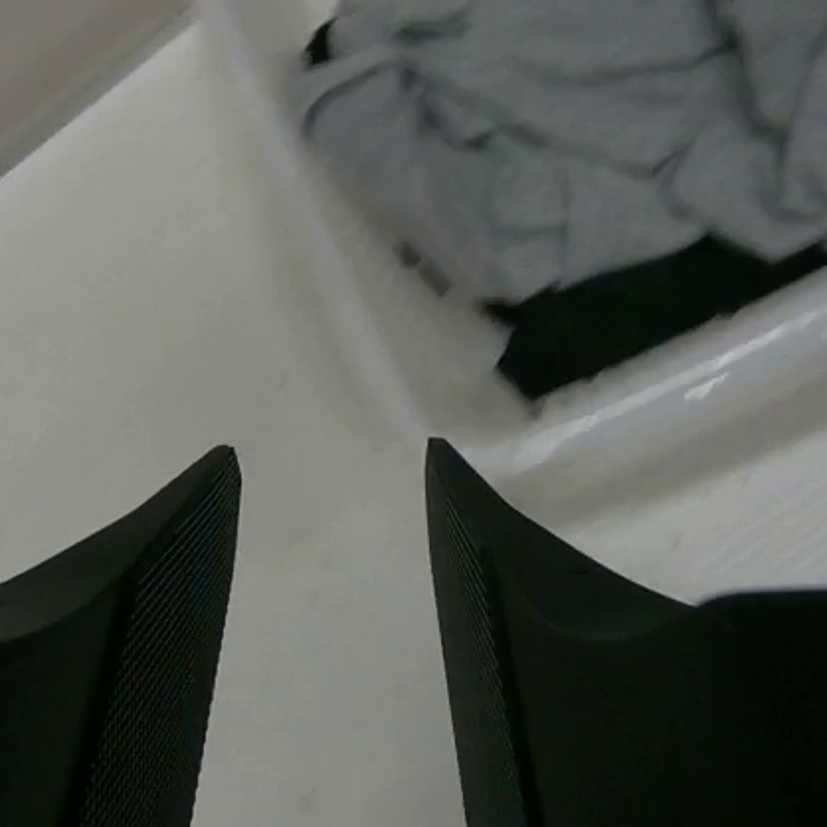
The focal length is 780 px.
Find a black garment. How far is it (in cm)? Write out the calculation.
Pixel: (649, 311)
Edges: (504, 354), (826, 253)
Size in the image = √((826 - 504)² + (354 - 253)²) = 337 px
Real size ≈ 13.0 cm
Distance = focal length × real size / size in the image = 780 × 13.0 / 337 = 30.1 cm
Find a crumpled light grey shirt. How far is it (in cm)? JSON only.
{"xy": [608, 58], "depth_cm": 33.8}
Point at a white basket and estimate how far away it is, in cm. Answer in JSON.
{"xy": [768, 353], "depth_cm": 23.2}
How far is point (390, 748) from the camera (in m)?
0.339
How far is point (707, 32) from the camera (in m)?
0.333
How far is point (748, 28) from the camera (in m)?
0.324
